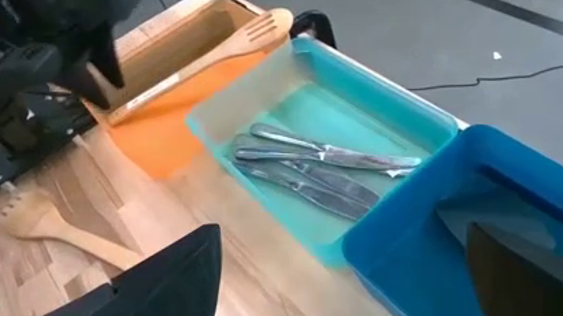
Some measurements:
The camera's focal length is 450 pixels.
Camera-to-wooden utensil at x=254, y=33 range? -> About 1.9 feet.
Camera-to-spot at pixel x=421, y=37 range? -> About 6.3 feet.
Camera-to-spot at pixel x=356, y=12 range? -> About 7.1 feet.
Camera-to-spot at pixel x=495, y=99 range? -> About 5.2 feet.
